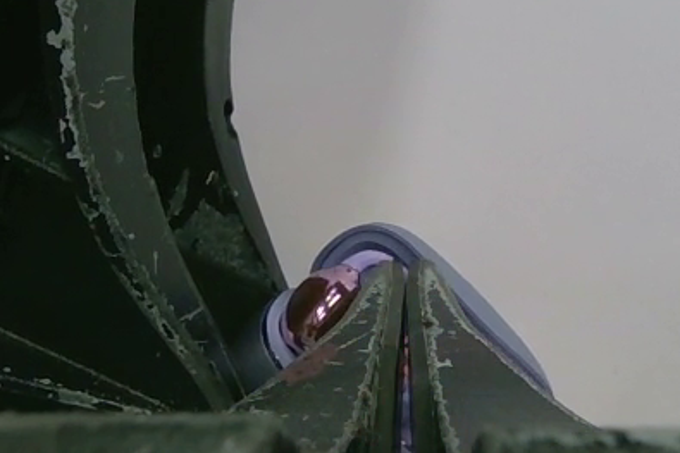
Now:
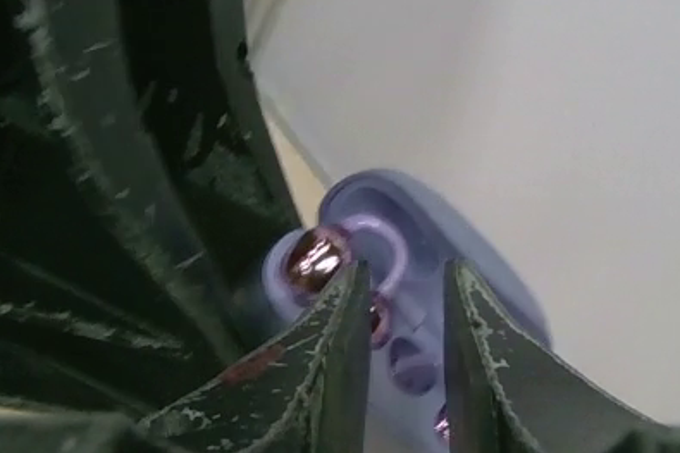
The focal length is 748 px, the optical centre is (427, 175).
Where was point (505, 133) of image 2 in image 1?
[426, 191]
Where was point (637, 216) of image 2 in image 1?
[559, 267]
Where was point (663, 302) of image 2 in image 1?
[588, 350]
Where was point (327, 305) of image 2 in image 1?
on the gripper
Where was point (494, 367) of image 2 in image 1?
on the gripper
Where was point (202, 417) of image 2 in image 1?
on the gripper
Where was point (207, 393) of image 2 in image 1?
on the gripper
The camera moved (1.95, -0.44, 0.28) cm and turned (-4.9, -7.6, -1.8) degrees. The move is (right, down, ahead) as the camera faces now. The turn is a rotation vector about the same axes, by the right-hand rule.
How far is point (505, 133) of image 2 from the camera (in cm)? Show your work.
Same point in image 1: (426, 191)
Lens distortion: small
Corrected for the turn = (426, 191) rotated by (4.9, 7.6, 1.8) degrees = (526, 128)
Shift in x = 526 - 505 = 21 px
Pixels from centre = 526 - 427 = 99 px
Depth = (focal length * move right - pixels from centre * move ahead) / shift = (748 * 1.95 - 99 * 0.28) / 21 = (1458.6 - 27.72) / 21 = 1430.88 / 21 = 68.1 cm
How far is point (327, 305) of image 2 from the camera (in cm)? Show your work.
Same point in image 1: it moves with the camera, so can't triangulate
Estimated depth: about 11.5 cm
